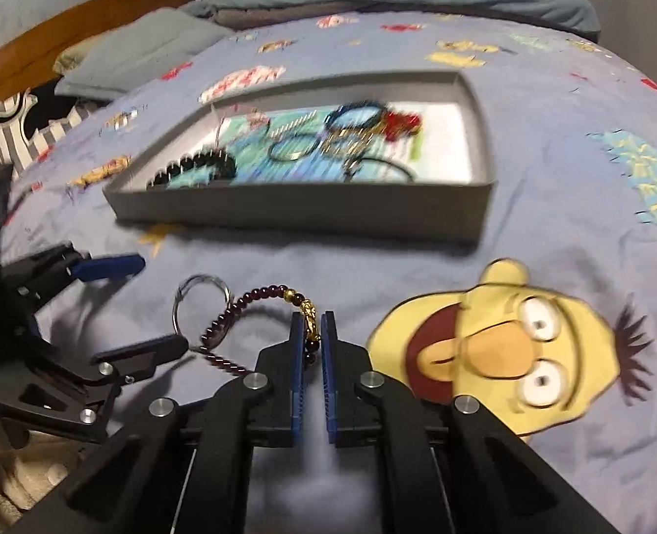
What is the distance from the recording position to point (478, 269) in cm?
13.0

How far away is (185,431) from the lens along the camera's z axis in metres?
0.063

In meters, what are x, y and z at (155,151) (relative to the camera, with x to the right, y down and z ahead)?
(-0.180, -0.120, 0.262)

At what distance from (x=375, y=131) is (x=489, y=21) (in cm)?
89.7

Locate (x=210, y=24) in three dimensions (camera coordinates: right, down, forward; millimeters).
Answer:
(-498, -1052, 924)

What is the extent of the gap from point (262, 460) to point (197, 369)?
0.064 m

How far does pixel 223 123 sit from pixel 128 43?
0.925 meters

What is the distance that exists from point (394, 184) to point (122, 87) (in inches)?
37.31

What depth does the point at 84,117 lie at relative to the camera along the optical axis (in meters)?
0.653

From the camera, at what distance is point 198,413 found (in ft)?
0.230

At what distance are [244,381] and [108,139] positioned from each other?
604mm

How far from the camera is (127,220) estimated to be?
22.6 centimetres

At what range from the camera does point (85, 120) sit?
61.4cm

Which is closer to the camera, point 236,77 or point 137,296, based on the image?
point 137,296

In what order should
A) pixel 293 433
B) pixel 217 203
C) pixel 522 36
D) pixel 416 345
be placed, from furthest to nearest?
pixel 522 36
pixel 217 203
pixel 416 345
pixel 293 433

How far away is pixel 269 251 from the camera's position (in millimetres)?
170

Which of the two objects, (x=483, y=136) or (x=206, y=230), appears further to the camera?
(x=206, y=230)

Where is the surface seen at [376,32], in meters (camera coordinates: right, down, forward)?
(0.129, -0.569, 0.568)

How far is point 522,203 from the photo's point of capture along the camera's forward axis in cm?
14.2

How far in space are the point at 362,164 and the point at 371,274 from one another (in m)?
0.091

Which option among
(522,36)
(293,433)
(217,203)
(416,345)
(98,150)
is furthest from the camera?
(522,36)

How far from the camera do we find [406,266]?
142 millimetres

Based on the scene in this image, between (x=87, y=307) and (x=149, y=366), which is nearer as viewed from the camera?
(x=149, y=366)
